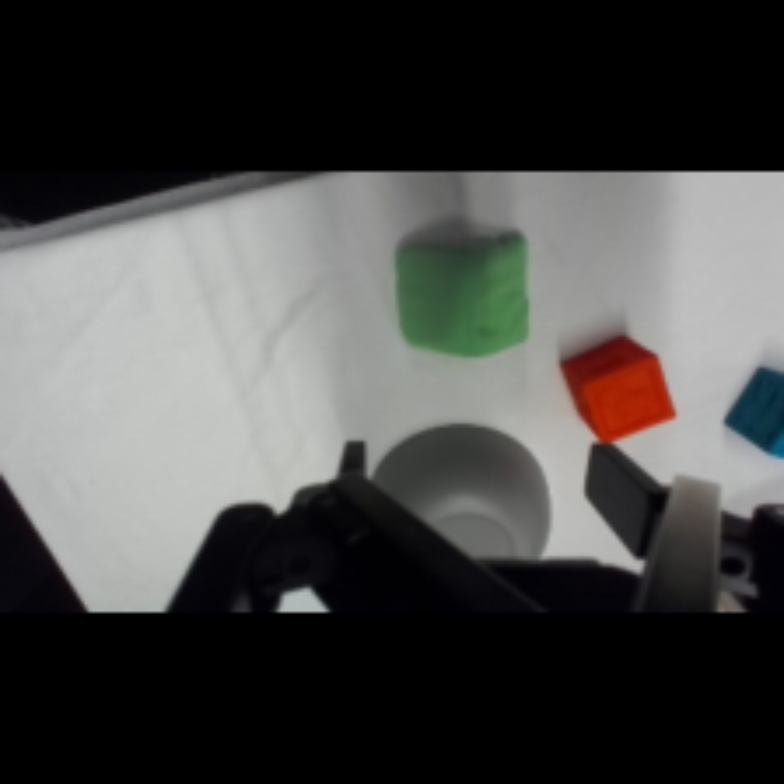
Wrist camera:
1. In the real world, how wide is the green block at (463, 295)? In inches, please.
3.7
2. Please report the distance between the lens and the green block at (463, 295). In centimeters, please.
30.9
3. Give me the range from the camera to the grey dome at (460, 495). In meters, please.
0.340
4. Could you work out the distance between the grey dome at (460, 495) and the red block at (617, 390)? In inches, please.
5.6
